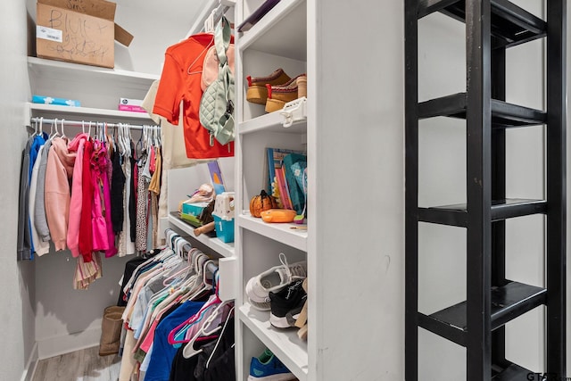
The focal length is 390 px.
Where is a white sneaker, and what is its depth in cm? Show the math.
Position in the image: (273, 281)
Edge pixels: (249, 300), (304, 260)
Apparent size = sqrt((304 - 249)**2 + (300 - 260)**2) = 68 px
Actual size ~ 21.8 cm
Depth = focal length * actual size / apparent size = 390 * 21.8 / 68 = 125.0 cm
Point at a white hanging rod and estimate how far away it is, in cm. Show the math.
Position in the image: (86, 123)
Edge pixels: (30, 120), (160, 128)
Apparent size = sqrt((160 - 30)**2 + (128 - 120)**2) = 130 px
Actual size ~ 82.8 cm
Depth = focal length * actual size / apparent size = 390 * 82.8 / 130 = 248.4 cm
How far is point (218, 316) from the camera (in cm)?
143.3
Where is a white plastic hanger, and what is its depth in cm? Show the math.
Position in the image: (220, 336)
Edge pixels: (206, 368), (233, 306)
Apparent size = sqrt((233 - 206)**2 + (368 - 306)**2) = 68 px
Actual size ~ 23.9 cm
Depth = focal length * actual size / apparent size = 390 * 23.9 / 68 = 137.1 cm
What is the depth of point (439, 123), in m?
1.095
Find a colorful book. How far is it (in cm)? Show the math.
Position in the image: (293, 182)
Edge pixels: (291, 153), (298, 213)
Apparent size = sqrt((298 - 291)**2 + (213 - 153)**2) = 60 px
Actual size ~ 19.6 cm
Depth = focal length * actual size / apparent size = 390 * 19.6 / 60 = 127.4 cm
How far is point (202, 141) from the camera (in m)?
1.462
